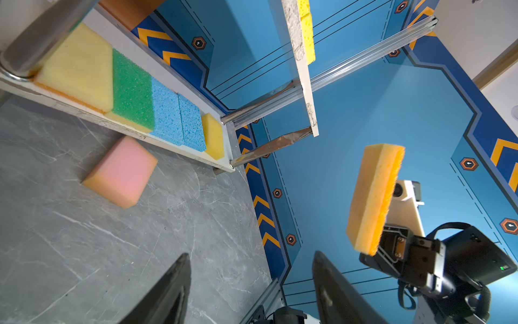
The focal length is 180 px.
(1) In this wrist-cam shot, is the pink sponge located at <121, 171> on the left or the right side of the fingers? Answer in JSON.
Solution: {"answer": "left"}
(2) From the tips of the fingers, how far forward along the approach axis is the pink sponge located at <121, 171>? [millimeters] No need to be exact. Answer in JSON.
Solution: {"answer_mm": 192}
